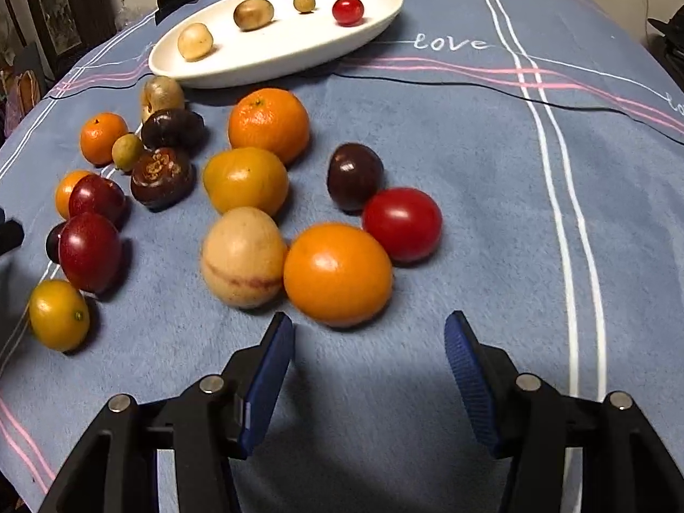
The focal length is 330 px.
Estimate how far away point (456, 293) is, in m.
0.13
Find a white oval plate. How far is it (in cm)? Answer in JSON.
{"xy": [304, 31], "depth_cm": 27.8}
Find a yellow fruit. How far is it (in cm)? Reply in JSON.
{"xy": [241, 175], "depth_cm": 13.5}
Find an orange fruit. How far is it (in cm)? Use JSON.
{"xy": [271, 119], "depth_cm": 15.7}
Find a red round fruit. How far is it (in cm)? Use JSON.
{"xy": [400, 217], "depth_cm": 12.6}
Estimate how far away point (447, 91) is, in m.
0.21
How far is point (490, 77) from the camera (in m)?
0.21
